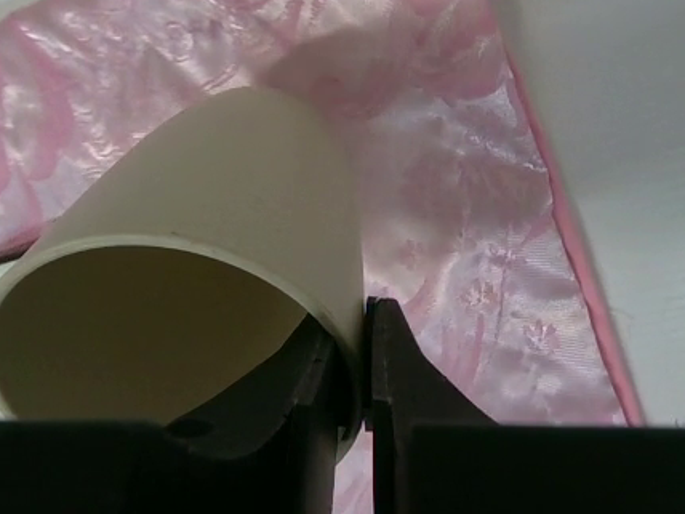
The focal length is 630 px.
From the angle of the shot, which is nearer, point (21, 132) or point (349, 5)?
point (349, 5)

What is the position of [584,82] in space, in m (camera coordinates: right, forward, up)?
(0.079, 0.197, 0.057)

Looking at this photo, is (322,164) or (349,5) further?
(349,5)

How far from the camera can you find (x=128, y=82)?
233 millimetres

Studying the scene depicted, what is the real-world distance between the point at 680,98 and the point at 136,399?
0.183 m

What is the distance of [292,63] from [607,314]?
144 millimetres

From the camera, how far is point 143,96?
0.234 meters

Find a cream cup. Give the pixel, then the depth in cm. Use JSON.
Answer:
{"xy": [194, 284], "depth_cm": 18.6}

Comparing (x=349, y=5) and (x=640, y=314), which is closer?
(x=349, y=5)

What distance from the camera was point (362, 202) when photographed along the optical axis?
22.8 centimetres

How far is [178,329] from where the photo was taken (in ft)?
0.581

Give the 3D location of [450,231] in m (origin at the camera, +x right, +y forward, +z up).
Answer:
(0.039, 0.223, 0.009)

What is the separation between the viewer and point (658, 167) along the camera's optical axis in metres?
0.202

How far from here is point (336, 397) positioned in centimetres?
10.0

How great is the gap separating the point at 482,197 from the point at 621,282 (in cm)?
6.1

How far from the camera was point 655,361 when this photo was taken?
0.230 meters

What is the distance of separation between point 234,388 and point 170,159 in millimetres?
62

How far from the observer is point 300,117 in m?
0.189
